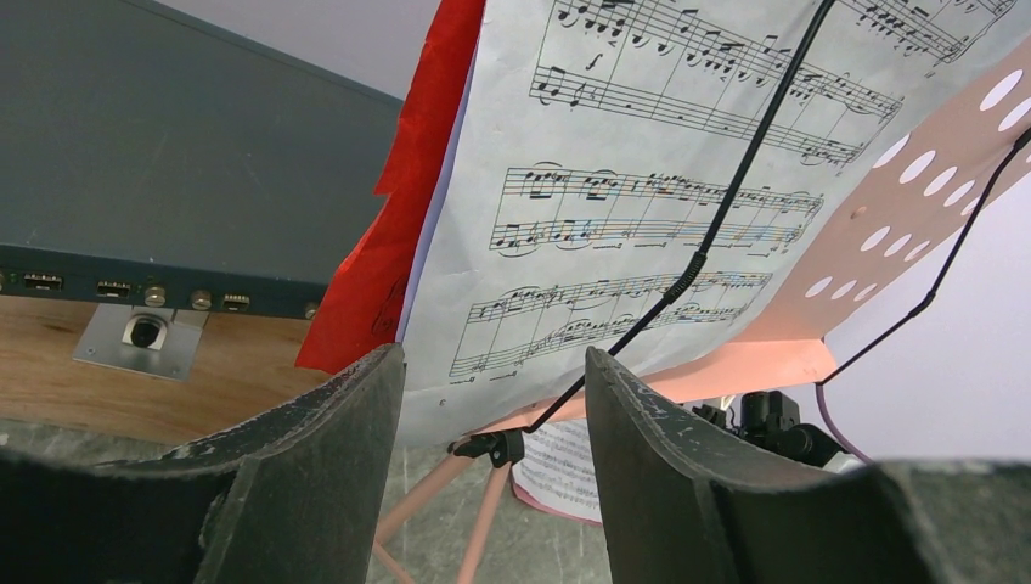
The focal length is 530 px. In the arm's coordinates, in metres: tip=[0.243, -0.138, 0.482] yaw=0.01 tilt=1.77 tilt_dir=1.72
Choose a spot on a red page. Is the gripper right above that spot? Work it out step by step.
Red page: pixel (359, 309)
Spot straight below the gripper: (425, 429)
Gap right in the picture: about -0.036 m
Gap up in the picture: about 0.014 m
Picture right, in the arm's axes = (cos(yaw), sin(yaw)) = (cos(0.01), sin(0.01)) = (1.000, 0.010)
Picture up, in the arm's axes = (-sin(yaw), cos(yaw)) = (-0.010, 1.000)
Move = gap right * picture right + gap up * picture up = -0.036 * (1.000, 0.010) + 0.014 * (-0.010, 1.000) = (-0.036, 0.014) m
New position = tip + move = (0.243, -0.138) + (-0.036, 0.014) = (0.207, -0.124) m
Distance to move = sqrt((-0.036)^2 + 0.014^2) = 0.039 m
Lined up (within 0.02 m)? 0.039 >= 0.02, so no
